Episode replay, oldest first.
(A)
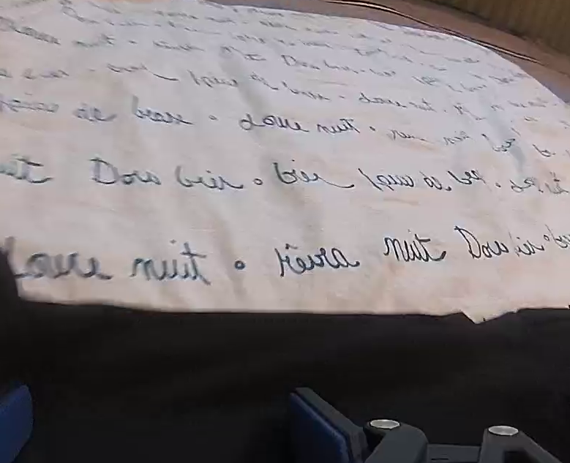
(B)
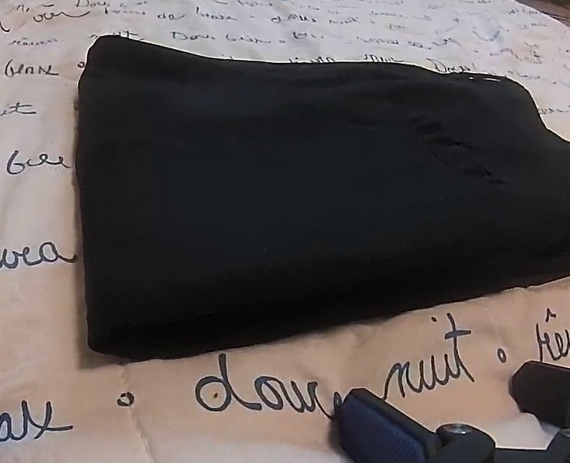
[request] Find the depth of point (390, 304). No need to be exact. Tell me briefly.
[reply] It's 7 inches away.
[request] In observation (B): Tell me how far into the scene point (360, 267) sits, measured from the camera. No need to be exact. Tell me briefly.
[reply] Close to 7 inches.
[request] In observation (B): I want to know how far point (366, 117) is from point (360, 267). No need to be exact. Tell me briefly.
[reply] Approximately 5 inches.
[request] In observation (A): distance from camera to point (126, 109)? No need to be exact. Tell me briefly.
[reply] Looks like 13 inches.
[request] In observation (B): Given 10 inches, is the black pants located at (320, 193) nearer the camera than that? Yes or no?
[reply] yes
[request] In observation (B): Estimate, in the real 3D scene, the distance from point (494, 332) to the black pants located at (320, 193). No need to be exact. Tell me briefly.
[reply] It's about 3 inches.
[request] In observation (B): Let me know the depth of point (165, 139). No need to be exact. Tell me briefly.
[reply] Roughly 9 inches.
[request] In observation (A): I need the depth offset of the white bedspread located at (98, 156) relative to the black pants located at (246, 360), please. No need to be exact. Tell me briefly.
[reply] 4 inches.
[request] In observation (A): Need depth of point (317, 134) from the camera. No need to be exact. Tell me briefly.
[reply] 14 inches.
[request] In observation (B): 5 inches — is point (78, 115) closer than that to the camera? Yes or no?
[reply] no
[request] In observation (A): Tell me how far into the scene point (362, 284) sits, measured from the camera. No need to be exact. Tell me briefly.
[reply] Roughly 10 inches.
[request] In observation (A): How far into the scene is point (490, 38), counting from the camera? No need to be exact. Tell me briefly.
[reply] 62 inches or so.
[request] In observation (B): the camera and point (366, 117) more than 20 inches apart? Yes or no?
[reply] no
